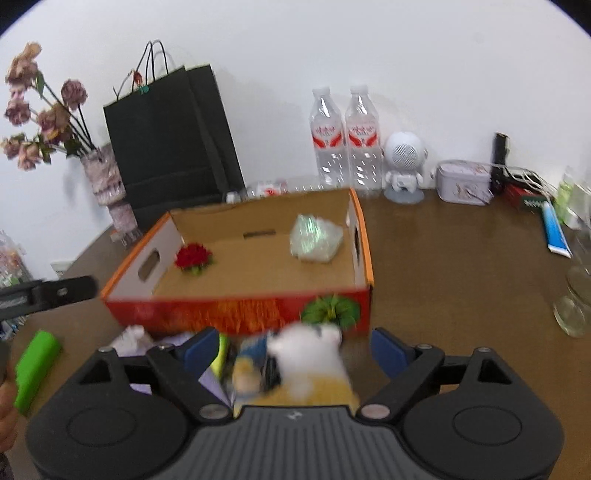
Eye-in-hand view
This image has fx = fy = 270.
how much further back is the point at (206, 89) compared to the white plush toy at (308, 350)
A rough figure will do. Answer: About 9 inches.
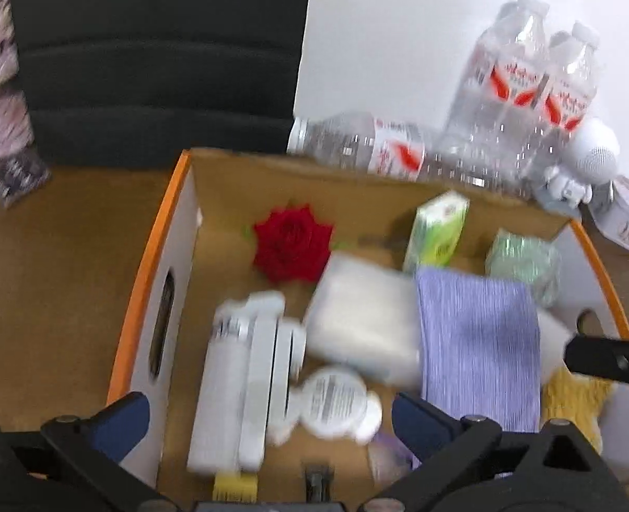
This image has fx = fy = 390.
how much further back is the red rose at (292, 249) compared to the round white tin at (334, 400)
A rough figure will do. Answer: About 2 inches.
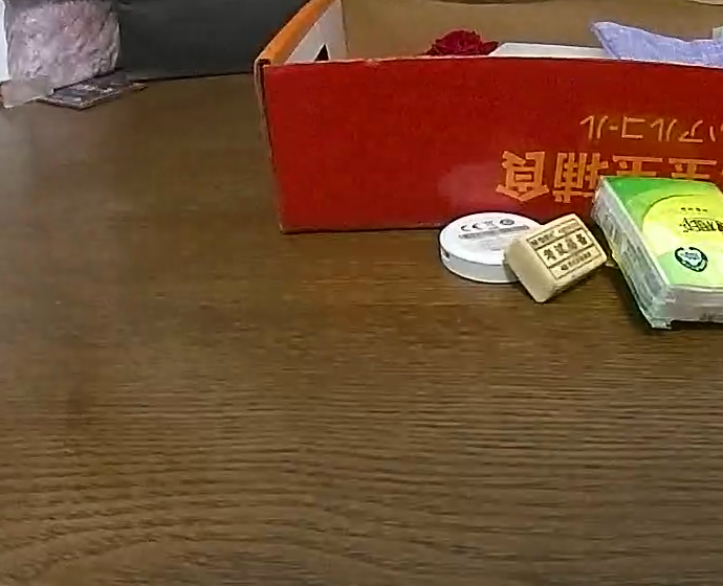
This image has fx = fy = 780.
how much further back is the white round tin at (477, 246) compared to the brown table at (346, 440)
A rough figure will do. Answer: About 3 inches.
